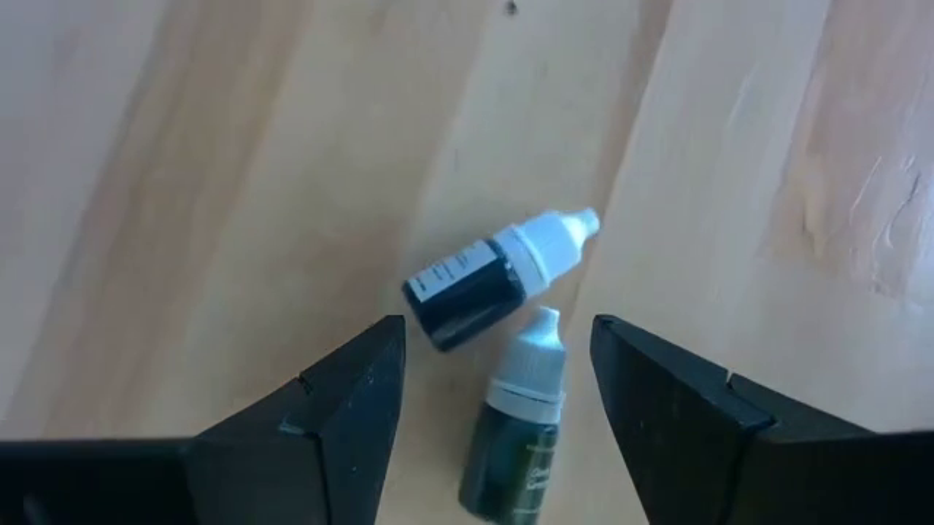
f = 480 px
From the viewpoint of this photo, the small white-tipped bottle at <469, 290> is one hundred millimetres away.
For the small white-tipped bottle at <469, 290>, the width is fifteen millimetres.
